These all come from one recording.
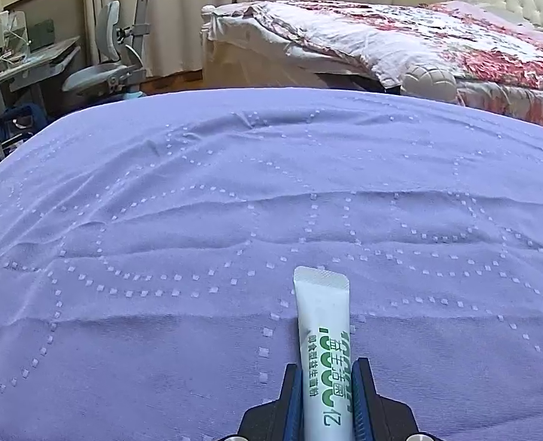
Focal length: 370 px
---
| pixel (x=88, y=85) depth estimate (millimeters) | 1783 |
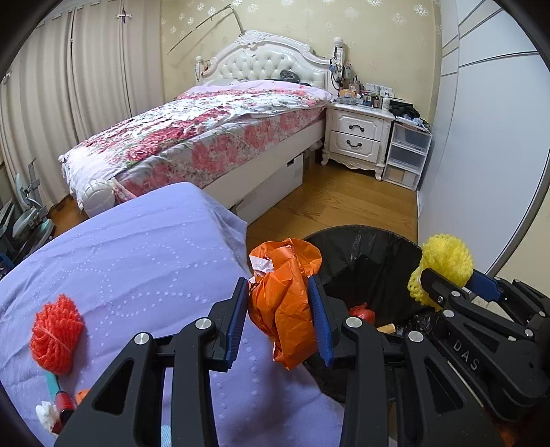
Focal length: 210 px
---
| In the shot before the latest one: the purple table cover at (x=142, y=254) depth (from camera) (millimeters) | 190 |
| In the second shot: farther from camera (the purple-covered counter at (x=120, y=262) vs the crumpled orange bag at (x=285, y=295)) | purple-covered counter |
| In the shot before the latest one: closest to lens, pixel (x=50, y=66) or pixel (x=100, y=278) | pixel (x=100, y=278) |
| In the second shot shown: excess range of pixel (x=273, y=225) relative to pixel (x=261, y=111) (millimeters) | 290 |
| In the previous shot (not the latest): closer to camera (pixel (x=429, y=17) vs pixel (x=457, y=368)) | pixel (x=457, y=368) |
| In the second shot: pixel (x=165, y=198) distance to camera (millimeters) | 277 |
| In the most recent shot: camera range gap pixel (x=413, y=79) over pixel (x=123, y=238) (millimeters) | 967 |
